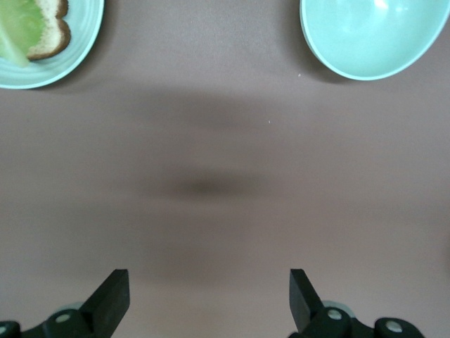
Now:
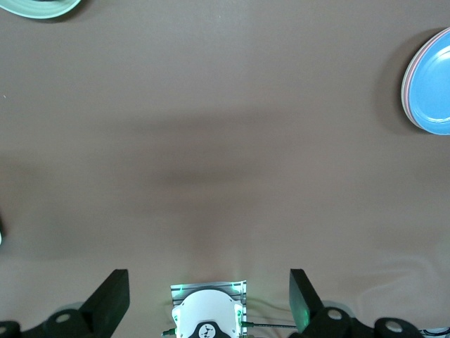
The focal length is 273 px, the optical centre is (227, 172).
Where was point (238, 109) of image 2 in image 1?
[266, 238]
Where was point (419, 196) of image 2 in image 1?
out of view
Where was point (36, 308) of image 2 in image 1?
out of view
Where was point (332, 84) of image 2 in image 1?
[397, 226]
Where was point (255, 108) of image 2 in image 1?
[290, 240]
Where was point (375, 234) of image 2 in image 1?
out of view
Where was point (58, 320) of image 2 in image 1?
on the gripper
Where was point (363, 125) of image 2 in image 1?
[424, 278]
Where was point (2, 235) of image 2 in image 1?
out of view
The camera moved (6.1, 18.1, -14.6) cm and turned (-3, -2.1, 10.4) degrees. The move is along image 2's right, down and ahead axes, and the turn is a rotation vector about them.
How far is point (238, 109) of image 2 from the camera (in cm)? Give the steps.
Match in image 1: (266, 238)
Lens distortion: small
Without the rotation = (266, 238) rotated by (3, 2.1, -10.4) degrees = (286, 215)
Disparity in y = 215 - 109 = 106 px
Pixels from centre = 215 - 172 = 43 px
Depth = (focal length * move down - pixels from centre * move ahead) / disparity = (273 * 18.1 - 43 * (-14.6)) / 106 = (4941.3 - (-627.8)) / 106 = 5569.1 / 106 = 52.5 cm
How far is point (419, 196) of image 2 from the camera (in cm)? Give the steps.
Match in image 1: out of view, so can't triangulate
Estimated depth ~ 64.3 cm
